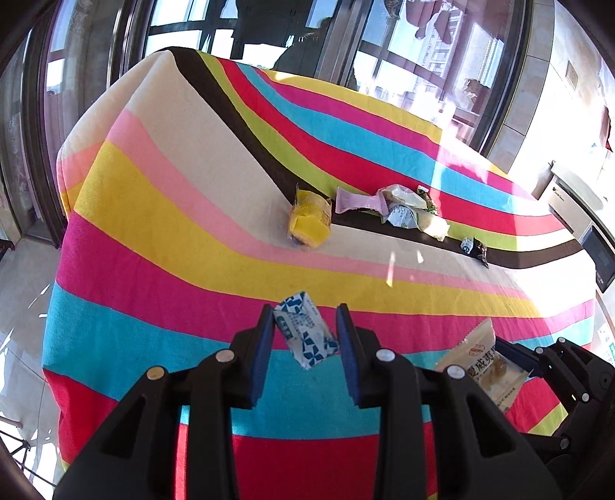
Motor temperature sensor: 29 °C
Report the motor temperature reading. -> The motor temperature is 29 °C.
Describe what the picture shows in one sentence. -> A black gripper holds a small blue-and-white packet above a brightly striped cloth with several other small wrapped items on it, in front of large windows.
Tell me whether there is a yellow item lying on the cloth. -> Yes, there is one.
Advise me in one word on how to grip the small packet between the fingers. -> Gently
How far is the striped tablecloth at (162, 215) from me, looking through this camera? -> 14.3 cm.
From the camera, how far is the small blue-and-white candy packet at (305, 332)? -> 11.1 cm.
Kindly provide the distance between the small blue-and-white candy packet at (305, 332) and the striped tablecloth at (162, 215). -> 12.4 cm.
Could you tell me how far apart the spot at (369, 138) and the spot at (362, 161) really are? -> 5.3 cm.
